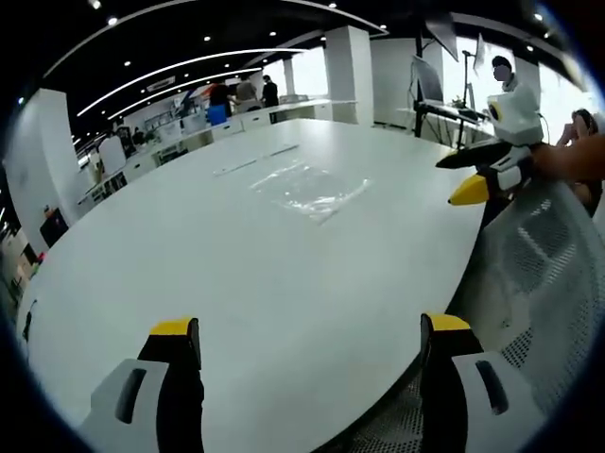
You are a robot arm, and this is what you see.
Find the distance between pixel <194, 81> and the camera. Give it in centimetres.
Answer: 393.2 centimetres
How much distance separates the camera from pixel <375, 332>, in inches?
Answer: 6.3 inches
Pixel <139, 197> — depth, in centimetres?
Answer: 52.1 centimetres
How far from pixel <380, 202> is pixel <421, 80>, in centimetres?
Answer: 85.4 centimetres
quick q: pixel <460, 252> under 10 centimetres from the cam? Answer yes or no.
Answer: No
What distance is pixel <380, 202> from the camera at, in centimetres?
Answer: 32.7 centimetres
